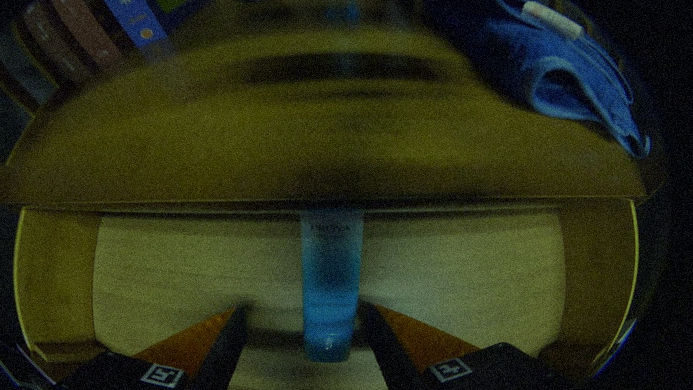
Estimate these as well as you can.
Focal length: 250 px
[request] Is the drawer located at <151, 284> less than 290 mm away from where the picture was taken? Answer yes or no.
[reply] Yes
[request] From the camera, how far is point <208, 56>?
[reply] 116 mm
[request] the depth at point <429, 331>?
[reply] 104 mm
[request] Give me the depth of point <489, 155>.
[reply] 86 mm
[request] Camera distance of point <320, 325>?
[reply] 121 mm
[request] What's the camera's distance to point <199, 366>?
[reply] 63 mm
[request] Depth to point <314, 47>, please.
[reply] 115 mm
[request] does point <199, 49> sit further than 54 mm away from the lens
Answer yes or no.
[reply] Yes
